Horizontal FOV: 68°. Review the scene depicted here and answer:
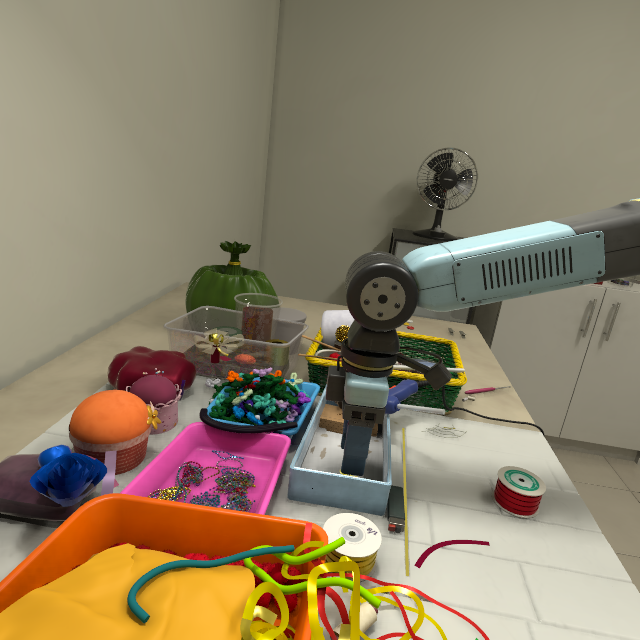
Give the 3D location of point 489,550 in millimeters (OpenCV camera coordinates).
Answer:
(198, 270, 559)

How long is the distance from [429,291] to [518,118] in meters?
2.080

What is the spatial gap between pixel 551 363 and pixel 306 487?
1.839 metres

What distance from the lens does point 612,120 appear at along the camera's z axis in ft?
7.132

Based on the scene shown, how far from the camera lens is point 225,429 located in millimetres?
657

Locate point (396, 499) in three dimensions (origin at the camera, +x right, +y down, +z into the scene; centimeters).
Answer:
(9.7, 22.8, 60.7)

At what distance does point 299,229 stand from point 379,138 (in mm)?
596

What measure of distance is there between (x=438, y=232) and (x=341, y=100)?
2.619 feet

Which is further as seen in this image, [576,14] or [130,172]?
[576,14]

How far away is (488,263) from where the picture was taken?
1.683 ft

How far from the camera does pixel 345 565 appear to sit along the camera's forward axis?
16.39 inches

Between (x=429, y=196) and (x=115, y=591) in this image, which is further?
(x=429, y=196)

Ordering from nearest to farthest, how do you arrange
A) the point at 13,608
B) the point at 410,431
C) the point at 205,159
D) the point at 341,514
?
1. the point at 13,608
2. the point at 341,514
3. the point at 410,431
4. the point at 205,159

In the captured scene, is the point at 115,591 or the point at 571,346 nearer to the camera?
the point at 115,591

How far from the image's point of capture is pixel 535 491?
0.616 m

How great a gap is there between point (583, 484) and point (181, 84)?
2.127 metres

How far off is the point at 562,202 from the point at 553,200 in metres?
0.044

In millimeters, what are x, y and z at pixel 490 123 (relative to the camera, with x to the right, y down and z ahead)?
(799, -921, 2238)

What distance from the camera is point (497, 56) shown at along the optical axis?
2.154 meters

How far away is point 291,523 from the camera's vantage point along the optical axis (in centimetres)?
47.6

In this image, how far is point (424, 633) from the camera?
0.447 meters

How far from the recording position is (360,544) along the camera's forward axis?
49.6 cm

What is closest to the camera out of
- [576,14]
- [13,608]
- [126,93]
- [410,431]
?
[13,608]
